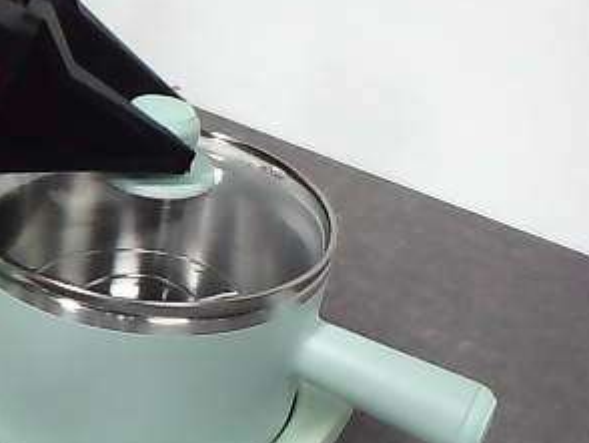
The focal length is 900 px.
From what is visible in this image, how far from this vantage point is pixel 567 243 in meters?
0.748

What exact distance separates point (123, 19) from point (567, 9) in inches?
15.79

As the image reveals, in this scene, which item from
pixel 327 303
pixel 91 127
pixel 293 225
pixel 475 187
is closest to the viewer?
pixel 91 127

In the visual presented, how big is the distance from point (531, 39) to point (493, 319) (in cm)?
23.0

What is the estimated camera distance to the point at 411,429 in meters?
0.351

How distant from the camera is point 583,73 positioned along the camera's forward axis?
0.700 m

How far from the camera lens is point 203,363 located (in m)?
0.332

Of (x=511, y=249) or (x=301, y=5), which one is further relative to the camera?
(x=301, y=5)

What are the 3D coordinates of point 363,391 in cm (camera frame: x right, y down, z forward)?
(2.8, 6.8, 35.5)

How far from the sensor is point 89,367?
32.6 centimetres

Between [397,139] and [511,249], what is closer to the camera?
[511,249]

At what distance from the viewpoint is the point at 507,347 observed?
0.593m

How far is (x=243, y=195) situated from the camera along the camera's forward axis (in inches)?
16.54

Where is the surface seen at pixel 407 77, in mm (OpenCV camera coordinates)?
(94, -119, 761)

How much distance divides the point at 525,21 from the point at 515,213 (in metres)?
0.155

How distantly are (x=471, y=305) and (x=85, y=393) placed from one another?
14.21 inches

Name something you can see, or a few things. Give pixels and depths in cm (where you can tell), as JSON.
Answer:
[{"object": "glass lid", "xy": [245, 185]}, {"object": "mint-green steamer", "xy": [121, 385], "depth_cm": 32.9}]

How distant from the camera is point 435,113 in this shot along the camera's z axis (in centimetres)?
76.1
